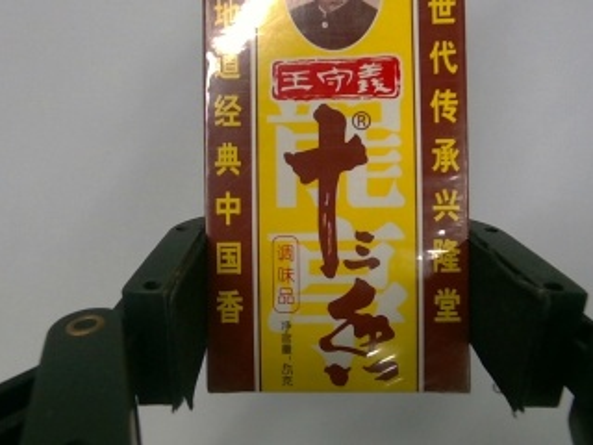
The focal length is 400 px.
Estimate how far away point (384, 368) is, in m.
0.08
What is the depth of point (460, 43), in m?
0.08
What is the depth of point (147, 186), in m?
0.18
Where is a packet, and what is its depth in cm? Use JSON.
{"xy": [336, 208], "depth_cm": 8.0}
